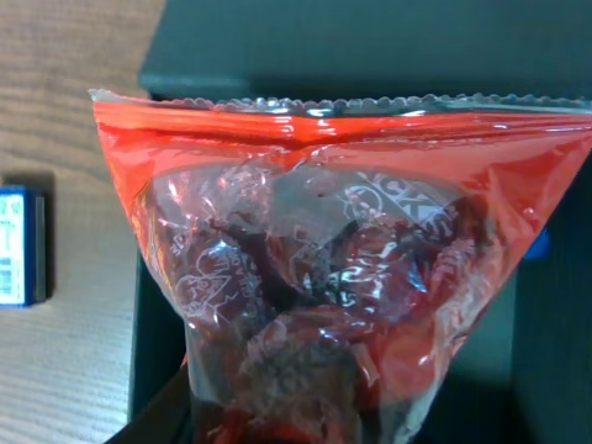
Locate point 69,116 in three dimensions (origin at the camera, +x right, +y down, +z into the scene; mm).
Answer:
(-153, -71, 260)

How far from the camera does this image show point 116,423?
10.07 inches

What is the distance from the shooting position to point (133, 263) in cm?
25.5

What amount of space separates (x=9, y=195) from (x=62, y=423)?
0.156 m

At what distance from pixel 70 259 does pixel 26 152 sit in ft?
0.265

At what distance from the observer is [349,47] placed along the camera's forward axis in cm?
17.3

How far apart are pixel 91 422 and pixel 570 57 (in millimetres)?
328

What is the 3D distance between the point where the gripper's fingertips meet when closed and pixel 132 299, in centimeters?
19.0

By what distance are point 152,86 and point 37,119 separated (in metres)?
0.143

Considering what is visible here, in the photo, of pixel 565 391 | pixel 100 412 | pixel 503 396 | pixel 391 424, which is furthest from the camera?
pixel 100 412

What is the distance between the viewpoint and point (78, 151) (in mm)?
259

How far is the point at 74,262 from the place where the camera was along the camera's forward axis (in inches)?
10.19

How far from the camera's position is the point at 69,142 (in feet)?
0.852

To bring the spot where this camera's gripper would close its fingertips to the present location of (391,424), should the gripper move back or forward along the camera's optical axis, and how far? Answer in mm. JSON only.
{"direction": "back", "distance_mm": 36}

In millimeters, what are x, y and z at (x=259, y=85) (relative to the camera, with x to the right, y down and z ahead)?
(-16, -59, 172)

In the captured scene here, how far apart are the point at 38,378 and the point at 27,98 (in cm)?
19.2

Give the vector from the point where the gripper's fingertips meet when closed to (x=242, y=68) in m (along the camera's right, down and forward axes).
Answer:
(-0.017, -0.100, 0.076)

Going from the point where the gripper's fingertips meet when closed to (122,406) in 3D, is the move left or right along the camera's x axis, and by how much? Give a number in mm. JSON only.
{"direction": "left", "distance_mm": 108}

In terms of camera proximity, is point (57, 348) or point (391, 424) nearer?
point (391, 424)

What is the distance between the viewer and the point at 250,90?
0.574 feet

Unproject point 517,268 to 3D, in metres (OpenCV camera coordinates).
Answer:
(0.127, 0.027, 0.237)

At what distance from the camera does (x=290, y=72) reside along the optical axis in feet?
0.555

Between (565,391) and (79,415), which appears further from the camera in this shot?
(79,415)

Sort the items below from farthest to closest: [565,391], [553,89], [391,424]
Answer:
[565,391] > [553,89] > [391,424]

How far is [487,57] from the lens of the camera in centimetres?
16.5

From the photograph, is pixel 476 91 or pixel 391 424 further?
pixel 476 91

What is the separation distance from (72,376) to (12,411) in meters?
0.052
